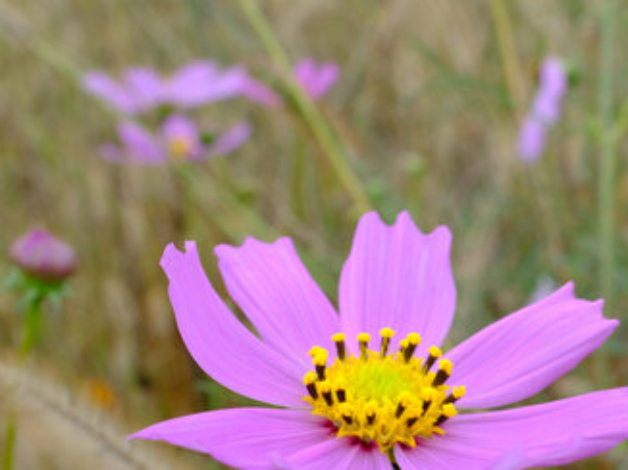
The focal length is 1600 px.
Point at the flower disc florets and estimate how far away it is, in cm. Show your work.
Location: (382, 390)
Endpoints: (303, 378), (463, 395)
Size in pixels = √((463 − 303)² + (395 − 378)²) = 161 px
Real size ≈ 2.1 cm
Depth = focal length × real size / size in pixels = 1600 × 2.1 / 161 = 20.9 cm
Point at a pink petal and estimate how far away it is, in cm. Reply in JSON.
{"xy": [524, 438], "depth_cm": 19.9}
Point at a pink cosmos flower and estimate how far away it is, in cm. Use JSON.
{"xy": [382, 370], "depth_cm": 21.4}
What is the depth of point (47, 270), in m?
0.269
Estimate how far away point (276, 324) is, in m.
0.213
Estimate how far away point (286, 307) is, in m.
0.214
